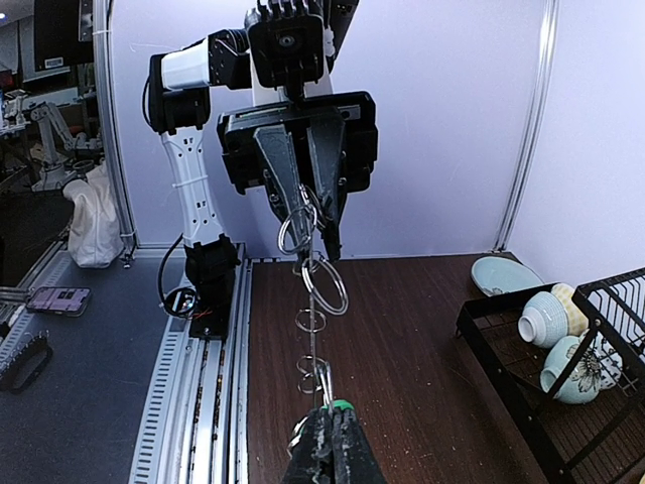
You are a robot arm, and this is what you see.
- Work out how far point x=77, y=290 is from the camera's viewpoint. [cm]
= 59.9
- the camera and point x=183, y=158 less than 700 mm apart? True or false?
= true
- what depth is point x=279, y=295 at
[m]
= 0.678
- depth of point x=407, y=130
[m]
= 0.729
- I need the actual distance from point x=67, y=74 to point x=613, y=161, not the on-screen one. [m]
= 6.609
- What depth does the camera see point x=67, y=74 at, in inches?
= 160.8
